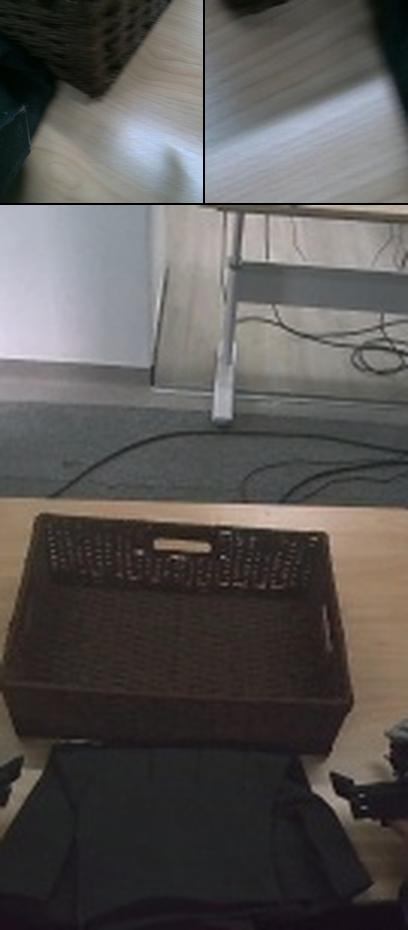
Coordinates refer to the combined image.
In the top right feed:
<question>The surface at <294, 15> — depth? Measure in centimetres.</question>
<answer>Looks like 15.9cm.</answer>
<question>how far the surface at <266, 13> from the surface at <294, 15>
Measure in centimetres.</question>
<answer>About 1.0cm, straight-line.</answer>
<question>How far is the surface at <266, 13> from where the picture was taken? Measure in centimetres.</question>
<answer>Roughly 15.7cm from the viewpoint.</answer>
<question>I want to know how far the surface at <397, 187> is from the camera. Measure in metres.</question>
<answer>The depth is 0.146m.</answer>
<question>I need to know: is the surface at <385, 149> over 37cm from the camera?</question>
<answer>nope</answer>
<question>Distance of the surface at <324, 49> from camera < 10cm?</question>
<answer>nope</answer>
